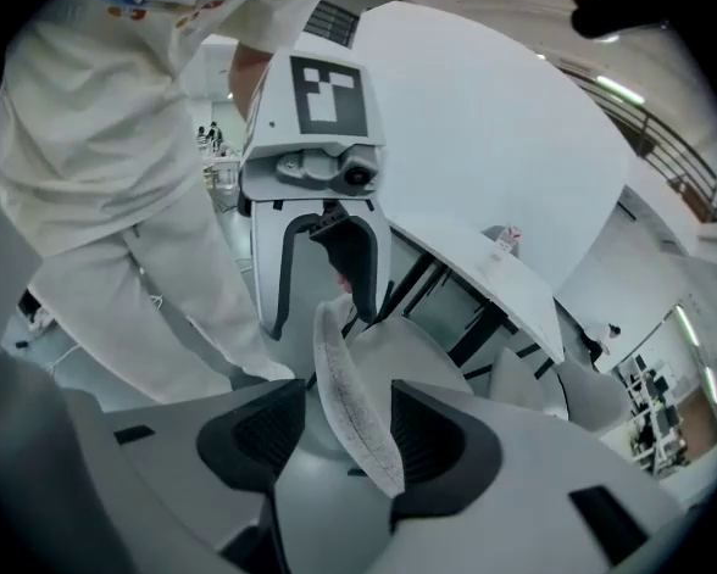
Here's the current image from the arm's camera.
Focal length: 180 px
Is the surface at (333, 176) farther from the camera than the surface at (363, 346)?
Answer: No
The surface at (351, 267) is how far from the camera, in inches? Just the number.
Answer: 7.6
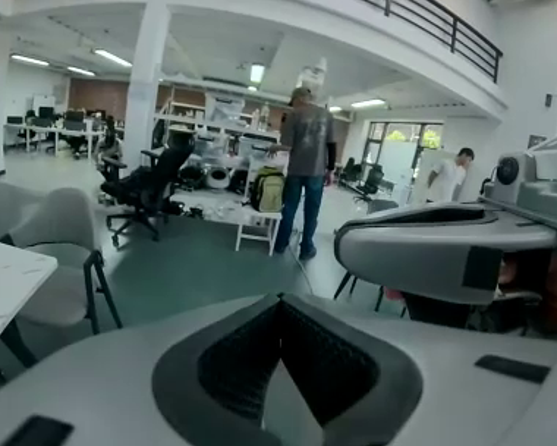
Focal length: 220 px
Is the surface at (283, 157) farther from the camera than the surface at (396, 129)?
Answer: No
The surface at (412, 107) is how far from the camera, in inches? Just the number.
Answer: 168.6
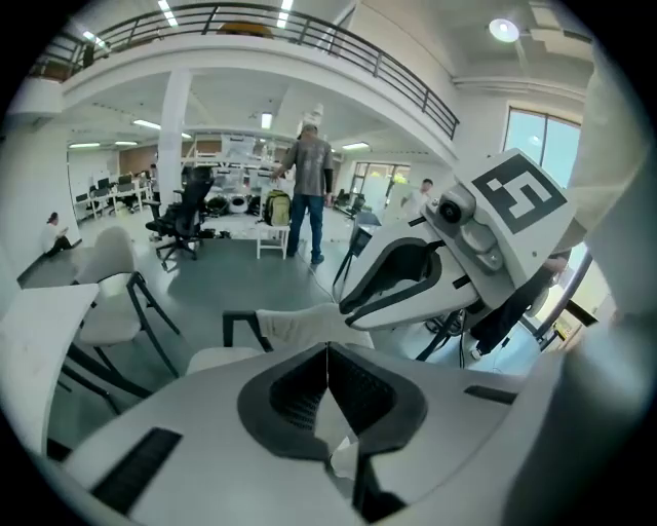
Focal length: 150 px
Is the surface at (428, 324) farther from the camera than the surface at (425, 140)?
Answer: No
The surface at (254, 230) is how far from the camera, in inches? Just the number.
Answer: 104.7
